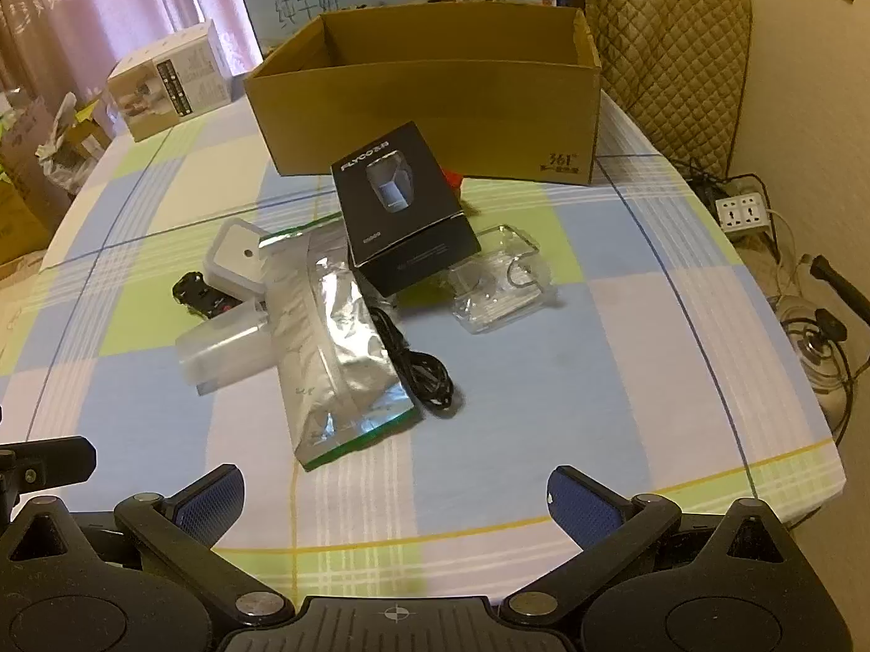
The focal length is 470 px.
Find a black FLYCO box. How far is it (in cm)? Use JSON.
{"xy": [409, 229], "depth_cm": 29.1}
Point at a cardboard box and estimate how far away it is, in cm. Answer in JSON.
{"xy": [498, 86], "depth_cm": 34.0}
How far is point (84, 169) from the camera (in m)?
0.99
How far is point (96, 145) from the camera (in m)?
0.98
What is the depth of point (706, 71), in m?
0.65
